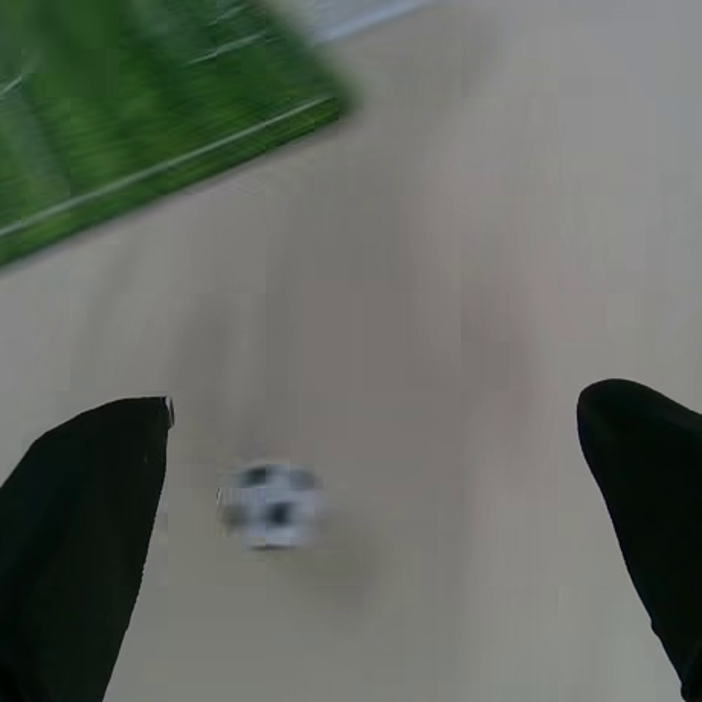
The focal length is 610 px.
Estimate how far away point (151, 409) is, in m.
0.092
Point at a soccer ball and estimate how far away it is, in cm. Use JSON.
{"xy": [273, 499], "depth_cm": 14.8}
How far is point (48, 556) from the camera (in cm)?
6.1
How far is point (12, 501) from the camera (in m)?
0.064
